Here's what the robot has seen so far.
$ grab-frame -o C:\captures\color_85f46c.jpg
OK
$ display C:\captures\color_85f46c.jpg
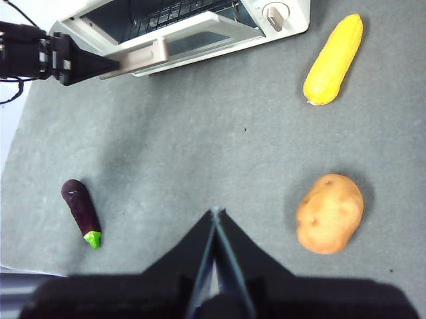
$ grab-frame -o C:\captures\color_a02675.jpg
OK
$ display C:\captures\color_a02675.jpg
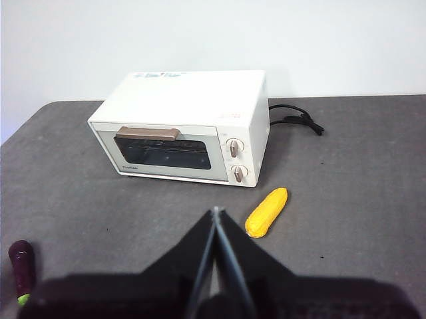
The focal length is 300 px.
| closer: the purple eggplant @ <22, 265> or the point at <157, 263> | The point at <157, 263> |
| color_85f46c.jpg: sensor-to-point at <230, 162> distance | 18.6 in |
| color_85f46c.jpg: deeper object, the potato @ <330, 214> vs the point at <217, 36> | The point at <217, 36> |
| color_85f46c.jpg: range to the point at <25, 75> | 15.6 in |
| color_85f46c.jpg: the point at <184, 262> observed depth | 3.4 in |
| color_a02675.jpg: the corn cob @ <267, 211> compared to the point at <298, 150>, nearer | The corn cob @ <267, 211> |
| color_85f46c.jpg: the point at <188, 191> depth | 19.7 in |
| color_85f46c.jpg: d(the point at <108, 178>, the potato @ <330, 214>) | 17.8 in |
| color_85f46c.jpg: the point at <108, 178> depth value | 24.1 in |
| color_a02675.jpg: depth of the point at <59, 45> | 38.6 in |
